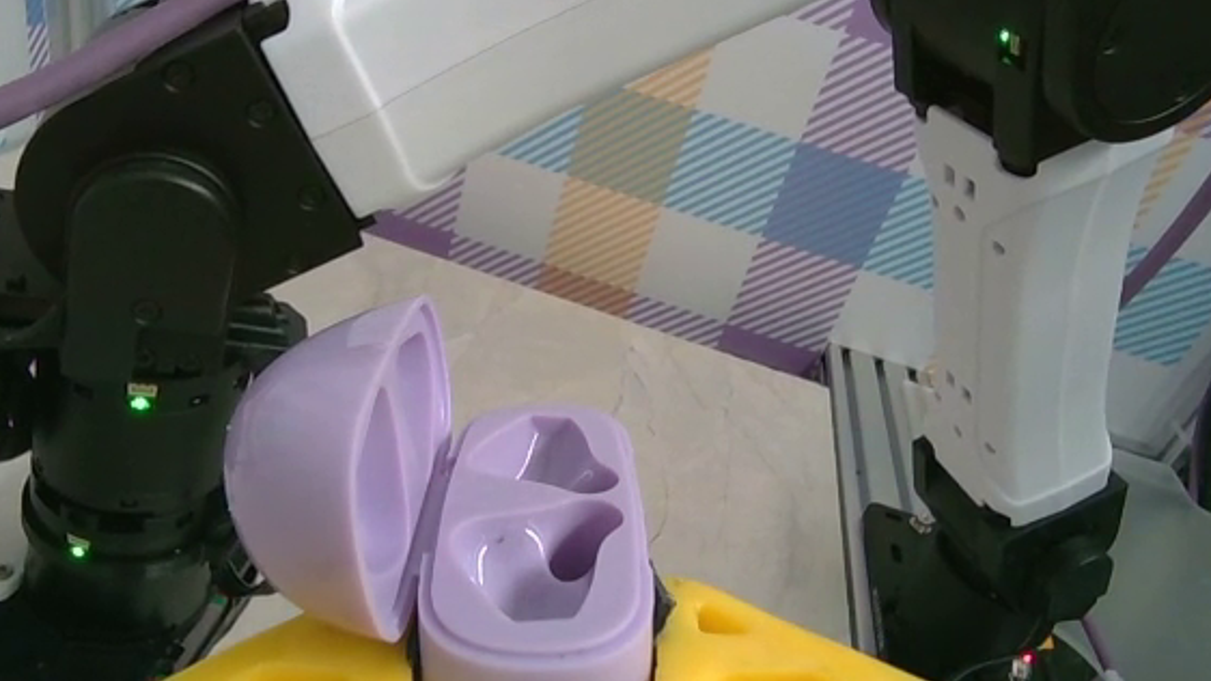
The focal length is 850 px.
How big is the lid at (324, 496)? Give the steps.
Actual size ≈ 2.7 cm
Endpoints: (301, 606), (365, 313)
Apparent size = √((365 - 301)² + (606 - 313)²) = 300 px
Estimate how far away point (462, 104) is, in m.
0.19
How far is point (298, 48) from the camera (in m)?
0.18
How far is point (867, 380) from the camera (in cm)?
70.9
